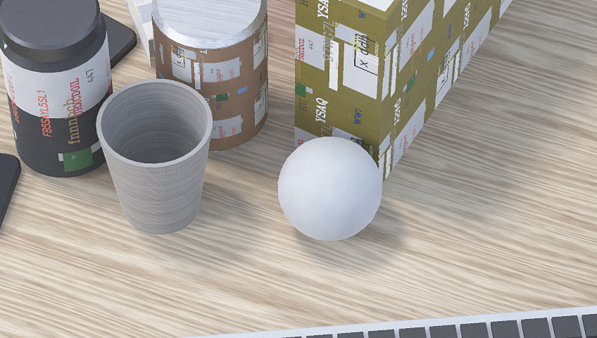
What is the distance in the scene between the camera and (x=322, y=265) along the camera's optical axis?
1246 mm

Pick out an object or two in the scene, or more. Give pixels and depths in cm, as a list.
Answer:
- can (217, 60): 123.0 cm
- cup (156, 137): 126.6 cm

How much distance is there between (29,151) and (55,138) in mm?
29

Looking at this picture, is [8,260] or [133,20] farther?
[133,20]

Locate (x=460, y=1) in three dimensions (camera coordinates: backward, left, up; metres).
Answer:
(-1.278, -0.106, 0.110)

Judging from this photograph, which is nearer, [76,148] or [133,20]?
[76,148]

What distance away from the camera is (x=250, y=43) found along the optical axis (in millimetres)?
1233

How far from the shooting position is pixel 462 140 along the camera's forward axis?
1312 millimetres

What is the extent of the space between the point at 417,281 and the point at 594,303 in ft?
0.369

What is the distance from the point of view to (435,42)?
1.265m

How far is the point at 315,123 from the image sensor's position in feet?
4.153

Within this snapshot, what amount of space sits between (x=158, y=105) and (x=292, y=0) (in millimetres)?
187

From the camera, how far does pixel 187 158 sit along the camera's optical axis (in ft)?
3.921

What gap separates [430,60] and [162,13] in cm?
17.8

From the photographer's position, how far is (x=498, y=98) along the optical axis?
1.336 m

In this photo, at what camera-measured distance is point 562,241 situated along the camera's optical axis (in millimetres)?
1259

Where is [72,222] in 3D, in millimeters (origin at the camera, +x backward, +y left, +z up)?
(-1267, 147, -35)
